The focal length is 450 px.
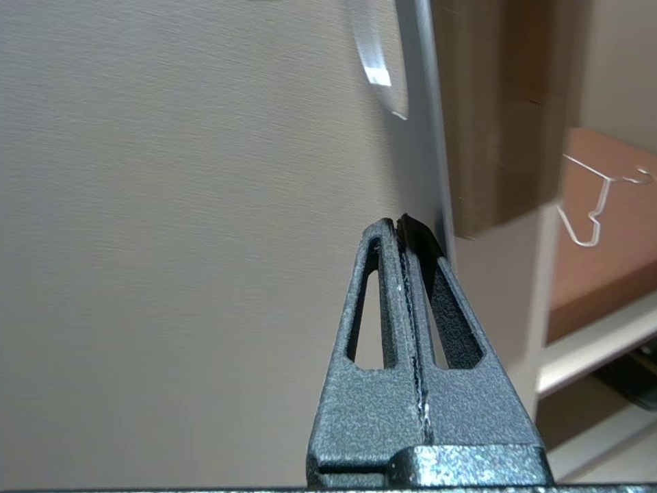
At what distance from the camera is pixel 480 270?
29.3 centimetres

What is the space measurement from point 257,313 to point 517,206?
0.510 ft

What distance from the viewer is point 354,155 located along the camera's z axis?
0.222m

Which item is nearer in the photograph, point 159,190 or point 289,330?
point 159,190

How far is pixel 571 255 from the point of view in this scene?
2.382 ft

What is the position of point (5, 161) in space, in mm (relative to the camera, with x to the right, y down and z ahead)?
(-119, -31, 172)

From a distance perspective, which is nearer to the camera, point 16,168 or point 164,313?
point 16,168

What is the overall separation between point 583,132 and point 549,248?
2.858 feet

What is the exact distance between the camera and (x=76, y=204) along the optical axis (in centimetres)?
18.8

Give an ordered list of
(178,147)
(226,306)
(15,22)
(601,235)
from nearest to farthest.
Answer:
1. (15,22)
2. (178,147)
3. (226,306)
4. (601,235)

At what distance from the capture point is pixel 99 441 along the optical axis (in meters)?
0.256

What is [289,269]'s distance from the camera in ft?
0.796

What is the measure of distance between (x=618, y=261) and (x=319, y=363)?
62.6cm

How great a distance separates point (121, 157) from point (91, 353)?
4.07 inches

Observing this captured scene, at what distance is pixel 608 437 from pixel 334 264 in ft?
3.264

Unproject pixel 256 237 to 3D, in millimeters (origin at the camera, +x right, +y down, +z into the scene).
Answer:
(-35, -4, 225)

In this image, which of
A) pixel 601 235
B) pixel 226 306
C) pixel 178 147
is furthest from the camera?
pixel 601 235

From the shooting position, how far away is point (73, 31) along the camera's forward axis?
0.523ft

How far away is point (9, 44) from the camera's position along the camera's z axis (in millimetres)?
156

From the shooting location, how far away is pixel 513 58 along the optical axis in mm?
192

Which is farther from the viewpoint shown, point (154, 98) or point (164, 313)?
point (164, 313)

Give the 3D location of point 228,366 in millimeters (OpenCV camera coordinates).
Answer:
(-57, 70, 263)
